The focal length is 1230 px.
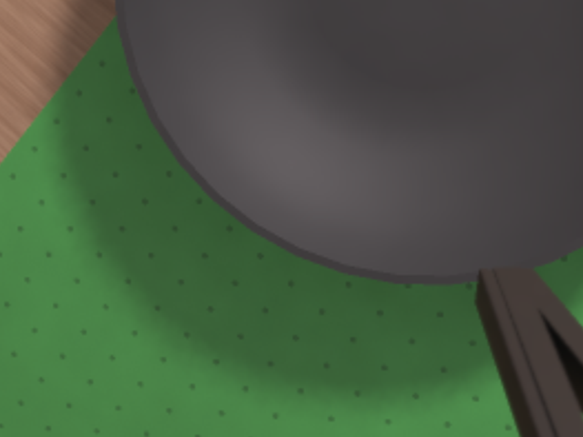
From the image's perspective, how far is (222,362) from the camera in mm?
455

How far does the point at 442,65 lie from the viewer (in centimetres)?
39.8

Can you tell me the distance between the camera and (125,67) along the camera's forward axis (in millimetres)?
426

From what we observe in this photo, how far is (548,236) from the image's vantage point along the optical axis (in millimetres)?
378
